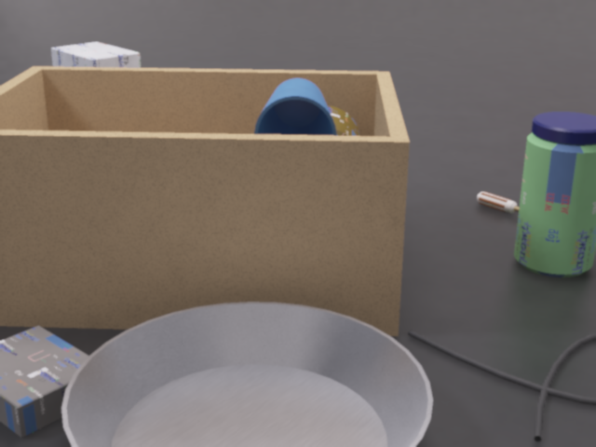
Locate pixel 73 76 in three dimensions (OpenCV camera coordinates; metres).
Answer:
(-0.238, -0.155, 0.881)

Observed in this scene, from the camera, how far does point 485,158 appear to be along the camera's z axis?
1.16m

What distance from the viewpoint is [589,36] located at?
210.9 centimetres

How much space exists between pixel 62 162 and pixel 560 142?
0.44 metres

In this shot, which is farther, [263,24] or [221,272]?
[263,24]

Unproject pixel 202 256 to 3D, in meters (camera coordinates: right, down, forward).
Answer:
(-0.078, 0.027, 0.682)

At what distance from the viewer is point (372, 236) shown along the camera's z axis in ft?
2.19

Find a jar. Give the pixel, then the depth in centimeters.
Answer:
(559, 196), 77.5 centimeters

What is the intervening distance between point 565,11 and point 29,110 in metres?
2.07

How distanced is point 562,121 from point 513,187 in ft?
0.90

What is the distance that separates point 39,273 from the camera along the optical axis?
694 mm

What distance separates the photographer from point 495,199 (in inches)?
38.32

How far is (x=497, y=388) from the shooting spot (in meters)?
0.63

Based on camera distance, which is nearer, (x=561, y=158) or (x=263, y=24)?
(x=561, y=158)

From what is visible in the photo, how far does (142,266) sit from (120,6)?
2.07 m

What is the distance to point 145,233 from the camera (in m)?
0.68

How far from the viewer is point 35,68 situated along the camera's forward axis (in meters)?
0.88

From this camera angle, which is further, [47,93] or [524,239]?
[47,93]
